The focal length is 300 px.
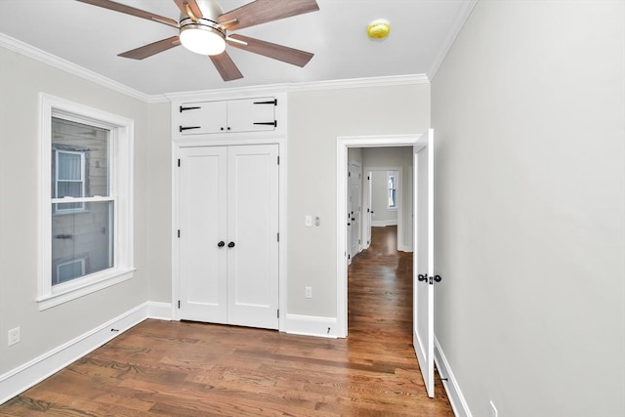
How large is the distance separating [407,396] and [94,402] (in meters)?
2.28

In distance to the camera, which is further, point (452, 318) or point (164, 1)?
point (452, 318)

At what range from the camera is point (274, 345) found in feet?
9.81

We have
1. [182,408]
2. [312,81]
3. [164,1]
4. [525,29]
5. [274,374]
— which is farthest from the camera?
[312,81]

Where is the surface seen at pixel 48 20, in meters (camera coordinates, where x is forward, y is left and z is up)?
(2.01, 1.77, 1.26)

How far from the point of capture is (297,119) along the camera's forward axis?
3.21 m

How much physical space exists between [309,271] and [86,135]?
8.66 feet

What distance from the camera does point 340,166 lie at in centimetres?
314

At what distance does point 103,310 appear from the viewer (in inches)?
120

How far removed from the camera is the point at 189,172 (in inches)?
138

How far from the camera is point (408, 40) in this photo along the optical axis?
88.5 inches

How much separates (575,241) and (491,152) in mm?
727

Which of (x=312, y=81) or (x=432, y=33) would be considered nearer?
(x=432, y=33)

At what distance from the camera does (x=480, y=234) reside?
1.66 meters

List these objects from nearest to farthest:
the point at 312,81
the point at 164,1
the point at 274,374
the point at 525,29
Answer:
1. the point at 525,29
2. the point at 164,1
3. the point at 274,374
4. the point at 312,81

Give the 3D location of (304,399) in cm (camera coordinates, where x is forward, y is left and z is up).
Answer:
(218, 6, -139)

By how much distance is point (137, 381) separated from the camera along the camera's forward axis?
7.93ft

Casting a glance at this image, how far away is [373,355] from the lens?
277 cm

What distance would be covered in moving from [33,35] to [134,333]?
282cm

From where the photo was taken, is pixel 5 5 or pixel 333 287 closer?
pixel 5 5

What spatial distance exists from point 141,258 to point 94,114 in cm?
163

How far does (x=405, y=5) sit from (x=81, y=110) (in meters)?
2.89

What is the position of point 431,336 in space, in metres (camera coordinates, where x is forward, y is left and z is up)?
(2.17, -0.86, -0.92)
